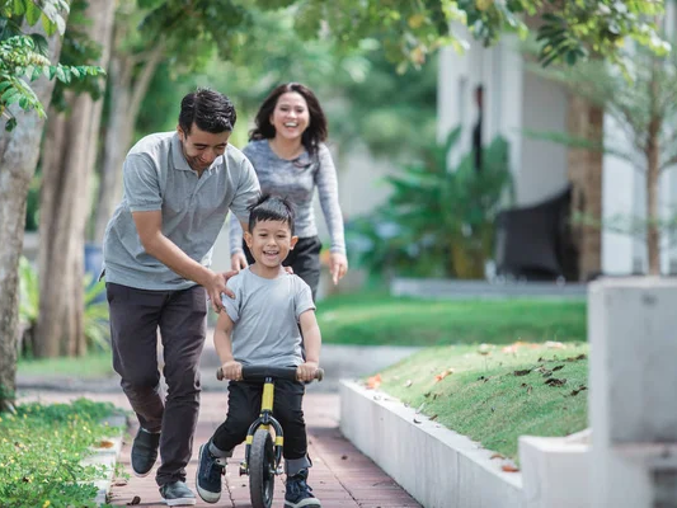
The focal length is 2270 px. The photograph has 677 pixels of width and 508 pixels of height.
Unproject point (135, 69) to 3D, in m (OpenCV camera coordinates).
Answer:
(-1.91, -1.74, 21.31)

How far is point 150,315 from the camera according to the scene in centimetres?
1040

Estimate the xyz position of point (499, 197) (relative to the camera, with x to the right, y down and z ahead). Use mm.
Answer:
(2452, -859, 34444)

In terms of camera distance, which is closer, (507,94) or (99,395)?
(99,395)

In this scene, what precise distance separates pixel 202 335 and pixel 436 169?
27887mm

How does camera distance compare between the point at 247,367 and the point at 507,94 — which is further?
the point at 507,94

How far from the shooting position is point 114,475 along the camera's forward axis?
457 inches

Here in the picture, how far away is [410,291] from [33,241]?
1425cm

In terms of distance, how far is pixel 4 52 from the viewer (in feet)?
31.6

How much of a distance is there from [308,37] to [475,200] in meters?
16.3

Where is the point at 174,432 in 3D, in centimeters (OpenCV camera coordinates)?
(-74, 81, 1028)

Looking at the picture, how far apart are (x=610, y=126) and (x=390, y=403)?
17129 millimetres

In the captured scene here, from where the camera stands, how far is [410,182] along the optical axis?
38.0 metres

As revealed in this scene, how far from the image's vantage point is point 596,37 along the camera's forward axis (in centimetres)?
1487

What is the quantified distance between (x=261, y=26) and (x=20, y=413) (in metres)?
20.0

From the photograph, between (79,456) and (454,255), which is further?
(454,255)

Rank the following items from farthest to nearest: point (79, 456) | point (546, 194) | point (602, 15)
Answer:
point (546, 194)
point (602, 15)
point (79, 456)

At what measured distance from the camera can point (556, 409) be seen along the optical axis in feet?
31.2

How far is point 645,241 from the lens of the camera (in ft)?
89.4

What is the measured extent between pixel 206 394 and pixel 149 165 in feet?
31.0

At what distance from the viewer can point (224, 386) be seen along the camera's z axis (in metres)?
19.7

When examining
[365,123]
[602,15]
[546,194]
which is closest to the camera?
[602,15]

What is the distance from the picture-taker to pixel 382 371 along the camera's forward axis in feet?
51.3
